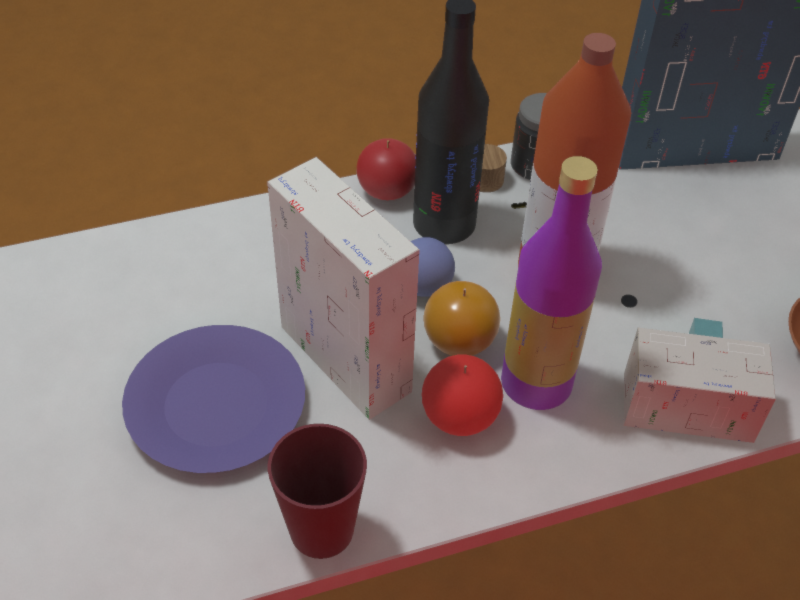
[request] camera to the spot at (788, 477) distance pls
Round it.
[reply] Depth: 7 ft.
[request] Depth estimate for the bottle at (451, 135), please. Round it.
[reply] Approximately 4 ft.
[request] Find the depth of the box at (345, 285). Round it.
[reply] Around 3 ft.
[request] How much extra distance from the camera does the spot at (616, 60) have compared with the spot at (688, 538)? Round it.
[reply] The gap is 3 ft.
